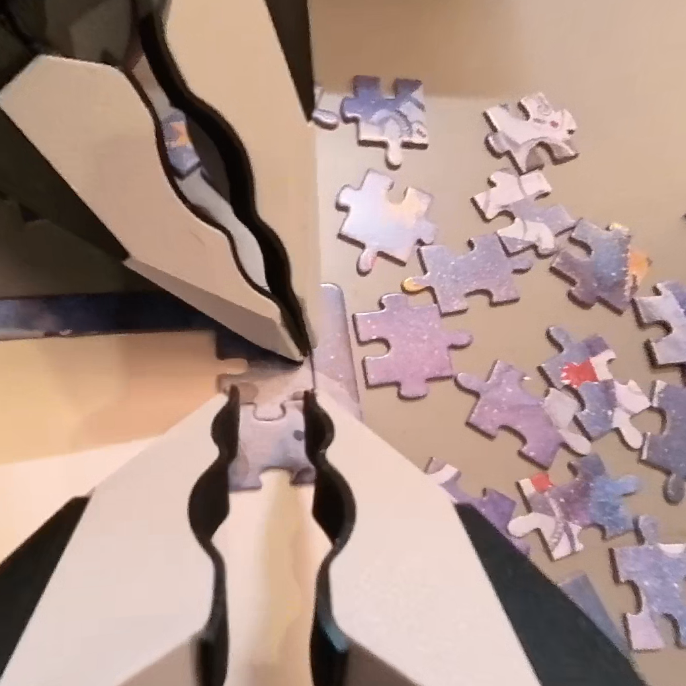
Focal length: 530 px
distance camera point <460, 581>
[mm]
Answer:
76 millimeters
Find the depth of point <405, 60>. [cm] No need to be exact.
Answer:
24 centimeters
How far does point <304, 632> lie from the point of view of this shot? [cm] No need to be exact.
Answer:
14 centimeters
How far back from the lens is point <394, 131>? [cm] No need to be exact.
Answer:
23 centimeters
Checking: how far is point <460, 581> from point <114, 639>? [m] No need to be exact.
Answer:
0.05 meters
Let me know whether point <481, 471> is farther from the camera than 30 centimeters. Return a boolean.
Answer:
False
